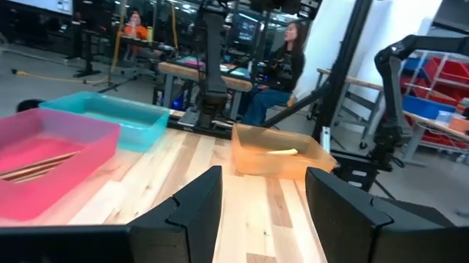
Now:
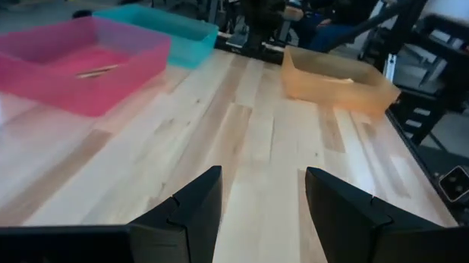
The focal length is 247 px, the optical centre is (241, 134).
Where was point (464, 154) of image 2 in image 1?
[409, 201]
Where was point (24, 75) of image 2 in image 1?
out of view
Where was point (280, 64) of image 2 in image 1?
[230, 139]
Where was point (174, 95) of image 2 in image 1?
[123, 183]
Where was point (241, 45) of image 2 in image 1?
[193, 124]
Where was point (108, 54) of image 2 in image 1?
[55, 143]
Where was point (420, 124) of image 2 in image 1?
[360, 184]
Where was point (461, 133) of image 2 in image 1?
[403, 181]
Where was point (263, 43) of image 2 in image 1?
[213, 121]
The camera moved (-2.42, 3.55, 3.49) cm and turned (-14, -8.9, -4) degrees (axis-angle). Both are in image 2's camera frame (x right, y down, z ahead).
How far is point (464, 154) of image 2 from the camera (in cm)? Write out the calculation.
In image 1: (409, 201)
Lens distortion: small
With the camera's turn undone = (409, 201) rotated by (14, 8.9, 4) degrees = (459, 157)
Shift in x = 459 - 464 = -5 px, too small to triangulate
Depth by eye ≈ 240.9 cm
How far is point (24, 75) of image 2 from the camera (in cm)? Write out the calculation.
In image 1: out of view, so can't triangulate
Depth by eye ≈ 33.3 cm
